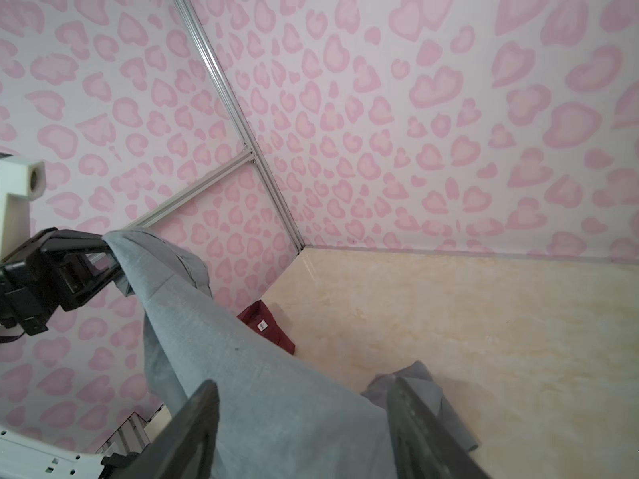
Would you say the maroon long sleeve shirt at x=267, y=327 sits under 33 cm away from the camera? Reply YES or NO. NO
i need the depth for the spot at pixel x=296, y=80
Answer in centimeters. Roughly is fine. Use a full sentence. The z-distance from the camera to the spot at pixel x=296, y=80 is 72 cm.
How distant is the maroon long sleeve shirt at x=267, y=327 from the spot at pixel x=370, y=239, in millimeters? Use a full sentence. The distance from the spot at pixel x=370, y=239 to the maroon long sleeve shirt at x=267, y=327 is 414 mm.
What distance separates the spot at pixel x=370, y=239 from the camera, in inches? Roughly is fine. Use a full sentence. Relative to the camera, the spot at pixel x=370, y=239 sits at a depth of 35 in.
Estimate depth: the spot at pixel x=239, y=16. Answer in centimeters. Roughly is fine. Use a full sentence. From where the picture was taken, the spot at pixel x=239, y=16 is about 70 cm away.
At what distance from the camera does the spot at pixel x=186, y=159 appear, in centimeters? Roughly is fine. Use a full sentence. The z-distance from the camera to the spot at pixel x=186, y=159 is 79 cm.
